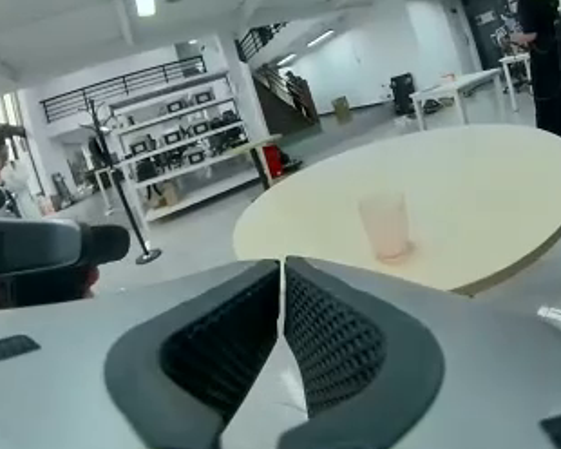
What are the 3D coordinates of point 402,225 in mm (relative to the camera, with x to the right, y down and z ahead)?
(202, 10, 447)

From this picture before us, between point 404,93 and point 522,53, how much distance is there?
2.24 metres

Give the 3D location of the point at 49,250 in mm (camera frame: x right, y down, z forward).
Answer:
(-114, 22, 120)

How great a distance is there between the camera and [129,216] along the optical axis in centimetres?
273.6

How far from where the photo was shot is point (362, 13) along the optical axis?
3910mm

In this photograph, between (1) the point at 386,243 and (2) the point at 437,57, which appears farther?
(2) the point at 437,57

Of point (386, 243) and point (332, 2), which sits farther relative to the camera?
point (332, 2)

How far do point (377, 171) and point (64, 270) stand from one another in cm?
95.5

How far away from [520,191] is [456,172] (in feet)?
0.73

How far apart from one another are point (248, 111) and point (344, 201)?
12.761ft

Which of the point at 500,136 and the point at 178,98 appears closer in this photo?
the point at 500,136

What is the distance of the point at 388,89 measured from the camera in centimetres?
448.0

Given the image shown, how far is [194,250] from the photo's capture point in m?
2.84

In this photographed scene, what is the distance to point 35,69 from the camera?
2.81 metres

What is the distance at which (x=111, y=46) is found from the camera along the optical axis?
123.84 inches

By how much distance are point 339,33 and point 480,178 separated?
4892 millimetres

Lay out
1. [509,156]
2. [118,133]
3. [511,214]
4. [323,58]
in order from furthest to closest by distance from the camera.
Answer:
[323,58] → [118,133] → [509,156] → [511,214]

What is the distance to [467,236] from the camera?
45.5cm

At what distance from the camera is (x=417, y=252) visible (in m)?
0.48

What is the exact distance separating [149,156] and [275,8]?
329.9cm

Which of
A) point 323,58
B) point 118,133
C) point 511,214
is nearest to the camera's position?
point 511,214

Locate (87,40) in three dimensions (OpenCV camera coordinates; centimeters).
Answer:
(-284.6, -237.3, 278.7)

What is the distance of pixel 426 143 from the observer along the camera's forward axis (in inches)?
38.83
